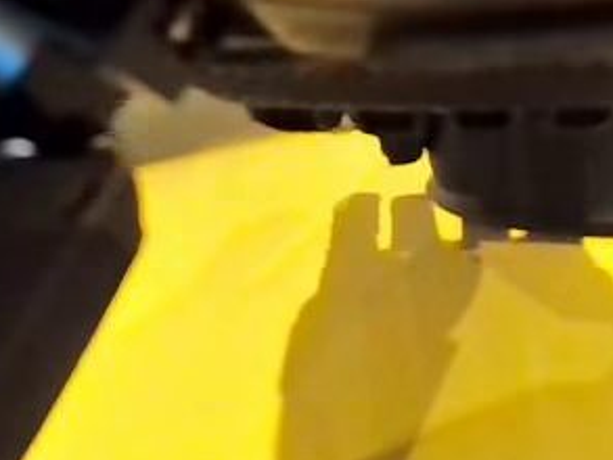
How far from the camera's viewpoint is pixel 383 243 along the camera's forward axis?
0.191 meters

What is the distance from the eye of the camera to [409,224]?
0.198 meters

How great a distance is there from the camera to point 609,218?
14.6cm

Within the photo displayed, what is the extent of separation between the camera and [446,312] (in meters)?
0.156

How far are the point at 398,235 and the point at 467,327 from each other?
49mm

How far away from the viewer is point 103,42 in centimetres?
5.9

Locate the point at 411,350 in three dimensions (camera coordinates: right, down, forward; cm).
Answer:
(2.5, 2.8, 14.6)

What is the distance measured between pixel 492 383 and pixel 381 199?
0.091 metres

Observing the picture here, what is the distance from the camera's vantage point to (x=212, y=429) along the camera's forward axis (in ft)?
0.495

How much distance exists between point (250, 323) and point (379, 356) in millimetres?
42

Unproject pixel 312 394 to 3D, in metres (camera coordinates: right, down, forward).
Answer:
(0.002, 0.038, 0.147)

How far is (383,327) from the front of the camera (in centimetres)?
15.6

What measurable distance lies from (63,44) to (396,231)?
147 mm

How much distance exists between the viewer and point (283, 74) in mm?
65

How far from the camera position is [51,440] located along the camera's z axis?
160mm

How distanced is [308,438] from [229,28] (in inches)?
4.10

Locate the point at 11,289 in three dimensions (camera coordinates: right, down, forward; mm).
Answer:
(-24, 5, 56)
